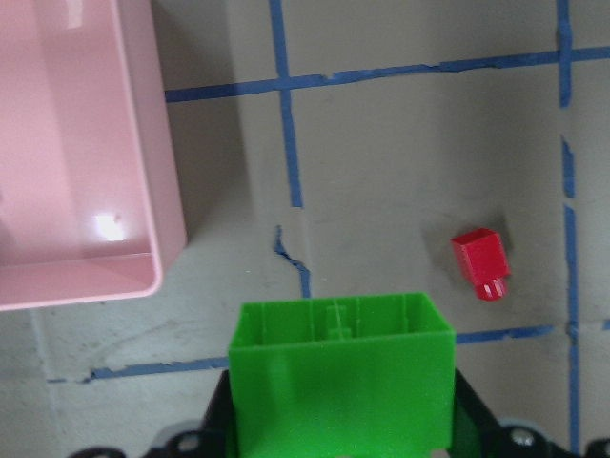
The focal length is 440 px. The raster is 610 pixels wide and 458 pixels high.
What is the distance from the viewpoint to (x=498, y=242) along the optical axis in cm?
36.2

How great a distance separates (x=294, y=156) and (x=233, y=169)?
54mm

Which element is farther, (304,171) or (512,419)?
(512,419)

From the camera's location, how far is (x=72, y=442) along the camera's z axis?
1.378 feet

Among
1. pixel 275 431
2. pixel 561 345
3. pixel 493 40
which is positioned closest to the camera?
pixel 275 431

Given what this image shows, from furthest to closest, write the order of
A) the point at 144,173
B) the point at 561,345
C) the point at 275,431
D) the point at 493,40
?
the point at 561,345, the point at 493,40, the point at 144,173, the point at 275,431

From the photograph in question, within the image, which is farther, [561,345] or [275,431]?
[561,345]

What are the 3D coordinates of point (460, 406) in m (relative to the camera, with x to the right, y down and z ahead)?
(0.044, 0.051, 0.128)

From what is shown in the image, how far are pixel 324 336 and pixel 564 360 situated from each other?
1.203ft

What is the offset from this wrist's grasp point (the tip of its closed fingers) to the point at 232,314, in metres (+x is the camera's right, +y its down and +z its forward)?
(-0.080, 0.020, 0.241)

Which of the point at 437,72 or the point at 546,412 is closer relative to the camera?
the point at 437,72

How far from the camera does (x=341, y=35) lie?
14.37 inches

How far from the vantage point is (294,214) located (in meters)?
0.388

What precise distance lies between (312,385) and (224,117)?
29.8 cm

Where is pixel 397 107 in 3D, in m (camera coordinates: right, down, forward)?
(0.077, -0.103, 0.374)

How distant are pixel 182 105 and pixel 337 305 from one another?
288mm

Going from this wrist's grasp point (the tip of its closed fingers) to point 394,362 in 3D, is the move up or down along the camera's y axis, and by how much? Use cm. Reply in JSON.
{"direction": "up", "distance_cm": 2.2}

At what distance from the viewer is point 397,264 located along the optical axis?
0.395 meters

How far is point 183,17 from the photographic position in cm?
36.2

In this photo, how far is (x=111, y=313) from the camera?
15.78 inches

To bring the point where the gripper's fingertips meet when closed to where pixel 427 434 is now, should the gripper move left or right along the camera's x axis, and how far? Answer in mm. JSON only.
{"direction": "right", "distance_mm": 22}

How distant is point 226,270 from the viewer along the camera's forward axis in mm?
395

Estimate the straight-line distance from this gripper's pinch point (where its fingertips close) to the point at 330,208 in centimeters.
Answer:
23.9

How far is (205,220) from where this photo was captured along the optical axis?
1.272ft

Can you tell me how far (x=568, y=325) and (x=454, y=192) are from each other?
0.166 metres

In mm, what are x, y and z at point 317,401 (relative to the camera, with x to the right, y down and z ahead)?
(3, 47, 120)

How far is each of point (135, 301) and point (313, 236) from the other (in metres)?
0.170
